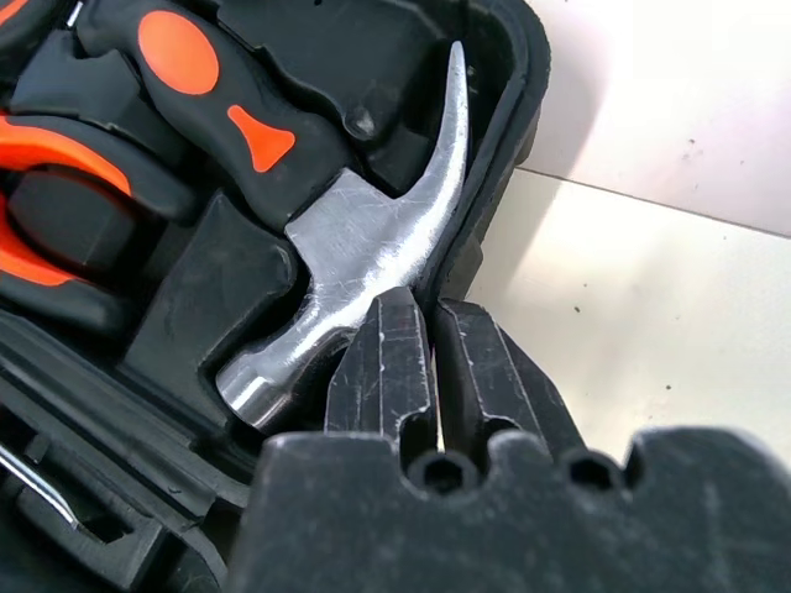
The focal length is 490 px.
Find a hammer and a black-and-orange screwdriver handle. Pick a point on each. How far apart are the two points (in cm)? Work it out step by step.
Hammer: at (363, 241), depth ≈ 10.9 cm
Black-and-orange screwdriver handle: at (281, 153), depth ≈ 12.6 cm
Offset in the image plane ≈ 3.3 cm
Depth offset = 12.6 − 10.9 = 1.7 cm
Total distance = √(offset in the image plane² + depth offset²) = √(3.3² + 1.7²) = 3.7 cm
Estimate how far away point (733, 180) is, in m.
0.120
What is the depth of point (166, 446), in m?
0.116
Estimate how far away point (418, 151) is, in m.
0.128
